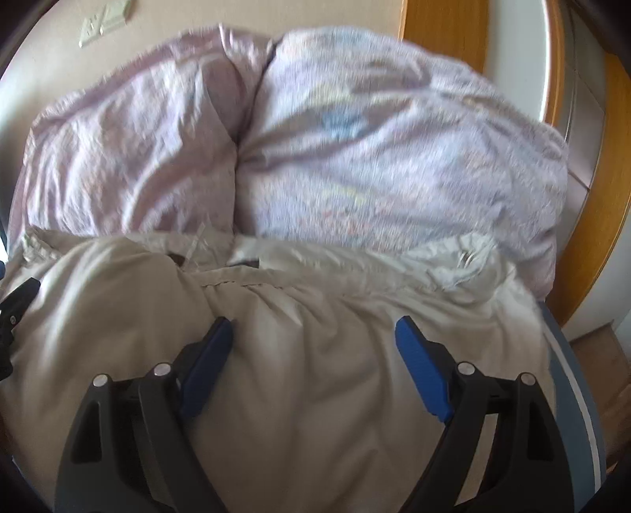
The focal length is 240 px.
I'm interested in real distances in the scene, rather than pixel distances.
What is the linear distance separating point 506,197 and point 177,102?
408mm

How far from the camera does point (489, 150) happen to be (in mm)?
210

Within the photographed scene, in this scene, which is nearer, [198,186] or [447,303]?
[447,303]

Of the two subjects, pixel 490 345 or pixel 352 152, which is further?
pixel 352 152

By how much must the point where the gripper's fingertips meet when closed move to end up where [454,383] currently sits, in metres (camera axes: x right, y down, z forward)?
(0.049, 0.009, -0.062)

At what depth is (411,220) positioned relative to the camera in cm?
23.9

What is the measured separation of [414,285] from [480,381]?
120mm

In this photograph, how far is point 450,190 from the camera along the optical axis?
0.739 feet

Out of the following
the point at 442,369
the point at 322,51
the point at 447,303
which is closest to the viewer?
the point at 442,369

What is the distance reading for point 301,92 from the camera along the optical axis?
0.215 meters

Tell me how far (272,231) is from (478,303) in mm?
217

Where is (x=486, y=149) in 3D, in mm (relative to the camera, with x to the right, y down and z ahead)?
(203, -127, 210)

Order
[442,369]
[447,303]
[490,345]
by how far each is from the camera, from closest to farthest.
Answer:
[442,369] → [490,345] → [447,303]

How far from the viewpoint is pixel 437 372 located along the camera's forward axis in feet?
0.244

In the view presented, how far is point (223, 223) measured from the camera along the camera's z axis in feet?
0.827

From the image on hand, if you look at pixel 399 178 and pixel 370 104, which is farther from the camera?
pixel 399 178

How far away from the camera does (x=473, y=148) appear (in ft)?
0.698

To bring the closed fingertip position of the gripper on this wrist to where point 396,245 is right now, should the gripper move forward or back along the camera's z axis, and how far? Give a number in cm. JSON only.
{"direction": "forward", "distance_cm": 12.3}

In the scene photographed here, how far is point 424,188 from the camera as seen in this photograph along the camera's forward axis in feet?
0.762

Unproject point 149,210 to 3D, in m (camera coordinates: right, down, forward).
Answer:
(-0.183, -0.053, 0.220)

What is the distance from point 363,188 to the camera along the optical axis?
245mm

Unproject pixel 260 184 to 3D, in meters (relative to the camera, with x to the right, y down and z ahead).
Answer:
(-0.062, -0.084, 0.265)

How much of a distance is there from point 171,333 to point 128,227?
0.661ft

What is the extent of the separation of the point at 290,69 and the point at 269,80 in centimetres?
3.1

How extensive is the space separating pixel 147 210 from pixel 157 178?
1.48 inches

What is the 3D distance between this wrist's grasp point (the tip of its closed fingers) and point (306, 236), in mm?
142

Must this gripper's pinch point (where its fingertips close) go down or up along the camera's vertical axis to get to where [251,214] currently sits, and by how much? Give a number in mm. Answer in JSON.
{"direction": "up", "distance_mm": 86}
